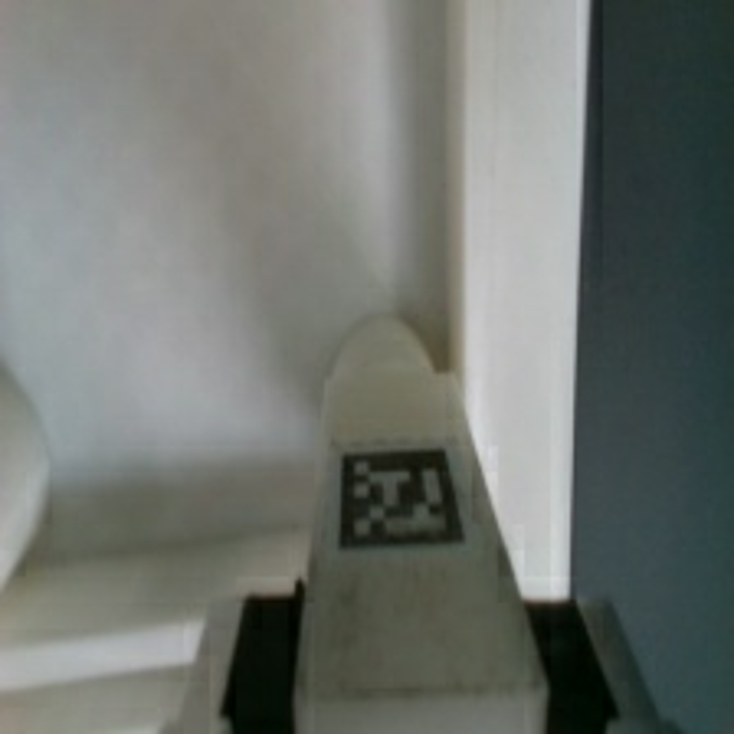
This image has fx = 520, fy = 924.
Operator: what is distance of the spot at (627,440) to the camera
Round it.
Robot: 0.16 m
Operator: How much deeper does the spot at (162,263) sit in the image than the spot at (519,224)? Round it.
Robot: 0.02 m
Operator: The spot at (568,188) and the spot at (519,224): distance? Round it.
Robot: 0.01 m
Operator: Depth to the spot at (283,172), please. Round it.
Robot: 0.14 m
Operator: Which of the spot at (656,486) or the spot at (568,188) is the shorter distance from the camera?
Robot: The spot at (568,188)
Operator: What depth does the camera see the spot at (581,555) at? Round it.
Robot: 0.16 m
